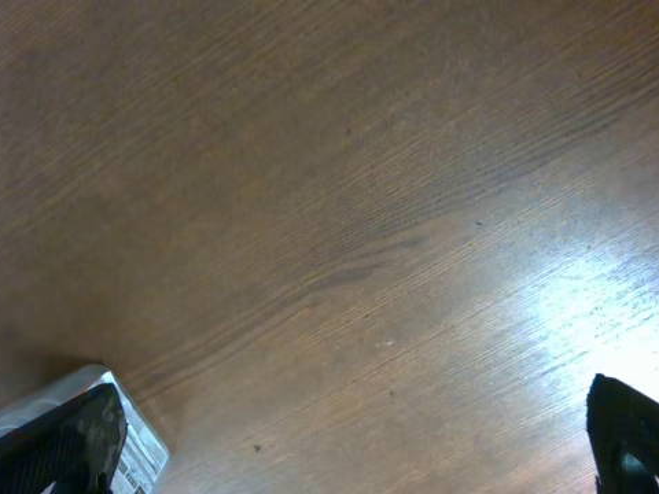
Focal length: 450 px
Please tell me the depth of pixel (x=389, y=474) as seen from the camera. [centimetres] 38.6 cm
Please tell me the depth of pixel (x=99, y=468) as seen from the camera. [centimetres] 8.6 cm
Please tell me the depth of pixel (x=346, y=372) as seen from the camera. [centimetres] 36.7 cm
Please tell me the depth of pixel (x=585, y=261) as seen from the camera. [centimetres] 34.0 cm
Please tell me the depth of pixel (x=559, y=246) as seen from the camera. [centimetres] 33.9 cm
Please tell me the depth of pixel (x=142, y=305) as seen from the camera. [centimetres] 36.1 cm
